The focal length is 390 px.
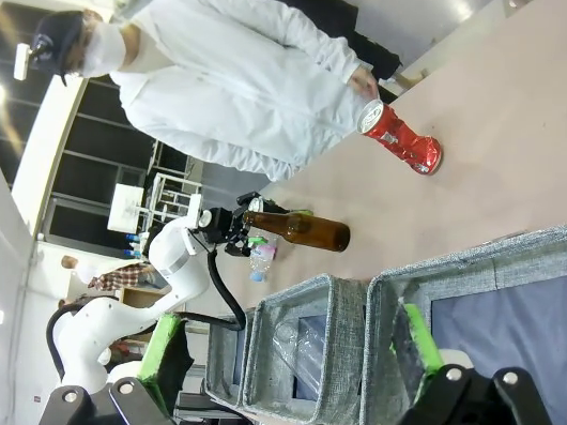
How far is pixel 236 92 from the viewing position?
0.962m

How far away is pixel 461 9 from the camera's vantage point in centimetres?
165.4

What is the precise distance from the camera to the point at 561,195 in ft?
1.108

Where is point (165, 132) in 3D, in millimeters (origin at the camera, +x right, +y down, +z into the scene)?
(-324, -221, 1020)

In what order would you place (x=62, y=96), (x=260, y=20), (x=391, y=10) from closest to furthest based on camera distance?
(x=260, y=20) < (x=391, y=10) < (x=62, y=96)

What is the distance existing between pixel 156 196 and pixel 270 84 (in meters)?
5.125

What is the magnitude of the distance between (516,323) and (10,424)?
17.758ft

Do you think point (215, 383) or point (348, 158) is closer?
point (348, 158)

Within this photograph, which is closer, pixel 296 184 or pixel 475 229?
pixel 475 229

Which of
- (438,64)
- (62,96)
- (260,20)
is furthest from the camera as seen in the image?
(62,96)

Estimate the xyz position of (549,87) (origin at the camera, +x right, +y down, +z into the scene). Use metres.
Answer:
(0.311, -0.147, 0.363)

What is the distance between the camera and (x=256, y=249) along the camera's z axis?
94.7 cm

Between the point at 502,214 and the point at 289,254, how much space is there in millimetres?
539

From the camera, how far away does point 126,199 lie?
5.566 metres

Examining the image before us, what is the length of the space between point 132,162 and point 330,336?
700.5 centimetres

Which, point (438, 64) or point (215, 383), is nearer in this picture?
point (215, 383)

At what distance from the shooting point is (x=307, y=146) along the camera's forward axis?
1.093 m

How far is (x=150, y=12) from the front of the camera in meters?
0.840

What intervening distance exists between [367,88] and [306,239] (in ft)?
1.851

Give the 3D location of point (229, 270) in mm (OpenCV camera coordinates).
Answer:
(-174, 186, 1235)

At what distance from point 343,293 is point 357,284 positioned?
41 mm

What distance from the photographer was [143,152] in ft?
22.600

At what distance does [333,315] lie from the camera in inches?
20.04
